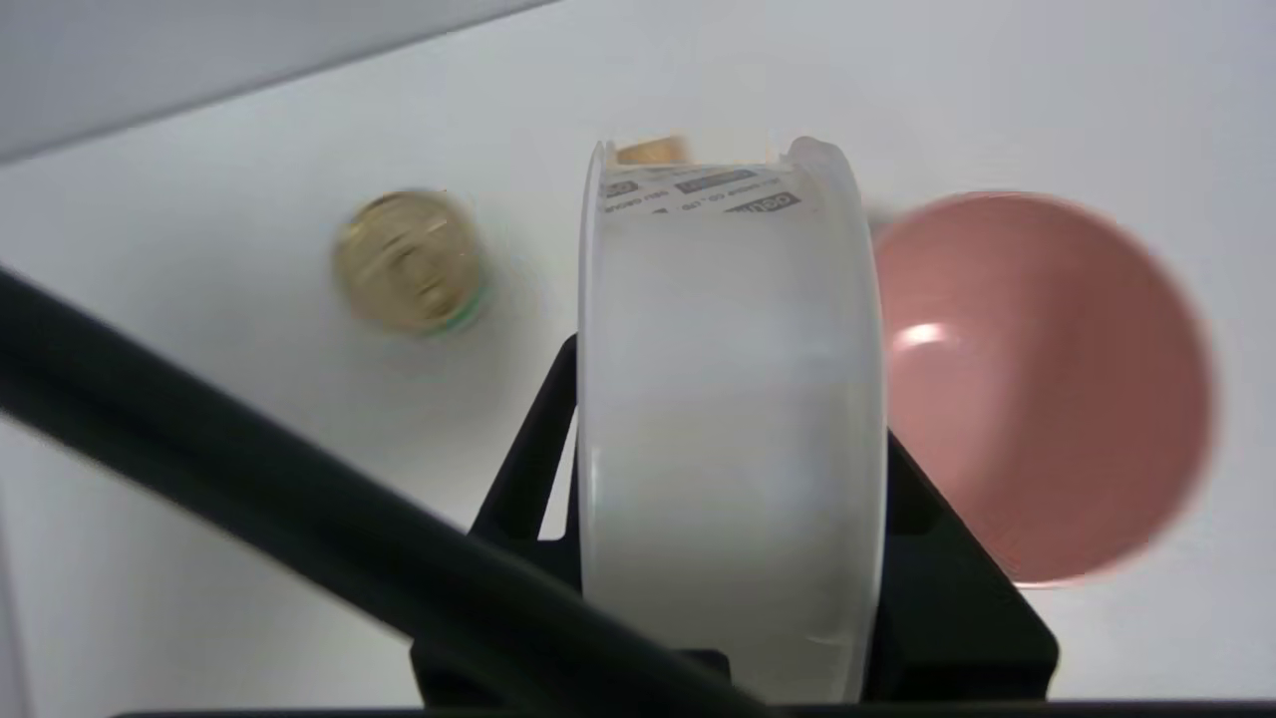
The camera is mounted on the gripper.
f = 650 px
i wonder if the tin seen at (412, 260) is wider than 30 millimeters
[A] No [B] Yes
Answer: B
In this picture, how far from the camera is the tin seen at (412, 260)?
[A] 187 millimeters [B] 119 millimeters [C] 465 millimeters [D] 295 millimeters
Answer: D
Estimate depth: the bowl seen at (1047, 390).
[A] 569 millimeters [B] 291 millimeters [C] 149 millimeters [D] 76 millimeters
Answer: B
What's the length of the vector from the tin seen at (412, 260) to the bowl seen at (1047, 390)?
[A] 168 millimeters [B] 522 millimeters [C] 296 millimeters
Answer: C
